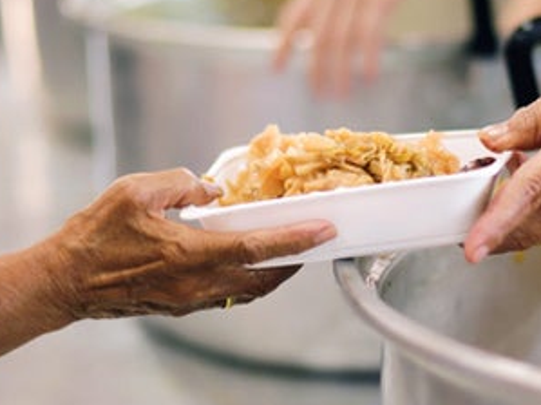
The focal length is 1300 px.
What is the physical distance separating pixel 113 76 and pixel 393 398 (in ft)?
2.64

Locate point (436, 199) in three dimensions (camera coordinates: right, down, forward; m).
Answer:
(0.11, 0.00, 0.85)

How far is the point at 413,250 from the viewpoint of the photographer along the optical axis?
940 mm

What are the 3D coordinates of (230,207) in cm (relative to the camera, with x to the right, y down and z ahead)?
(-3, 0, 86)

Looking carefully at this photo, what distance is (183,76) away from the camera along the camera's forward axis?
4.77 feet

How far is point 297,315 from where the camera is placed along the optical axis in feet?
4.71

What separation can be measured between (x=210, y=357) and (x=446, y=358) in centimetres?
84

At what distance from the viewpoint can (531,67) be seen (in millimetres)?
1083

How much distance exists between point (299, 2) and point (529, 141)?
0.52 meters

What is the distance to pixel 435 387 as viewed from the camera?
2.56ft

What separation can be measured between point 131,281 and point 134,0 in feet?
3.32

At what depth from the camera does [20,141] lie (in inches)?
95.1

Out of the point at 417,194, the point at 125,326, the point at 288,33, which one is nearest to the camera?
the point at 417,194

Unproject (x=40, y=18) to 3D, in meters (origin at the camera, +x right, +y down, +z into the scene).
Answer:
(-0.45, -0.36, 2.57)

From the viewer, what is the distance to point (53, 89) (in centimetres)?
256

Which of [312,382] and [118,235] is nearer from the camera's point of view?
[118,235]

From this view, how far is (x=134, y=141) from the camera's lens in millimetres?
1564

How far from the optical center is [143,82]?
4.93 feet

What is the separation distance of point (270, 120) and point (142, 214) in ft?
1.82

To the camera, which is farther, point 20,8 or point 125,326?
point 20,8

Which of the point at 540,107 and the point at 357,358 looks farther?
the point at 357,358

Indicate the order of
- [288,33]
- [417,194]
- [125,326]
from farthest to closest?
[125,326], [288,33], [417,194]

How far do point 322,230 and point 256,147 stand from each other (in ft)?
0.42
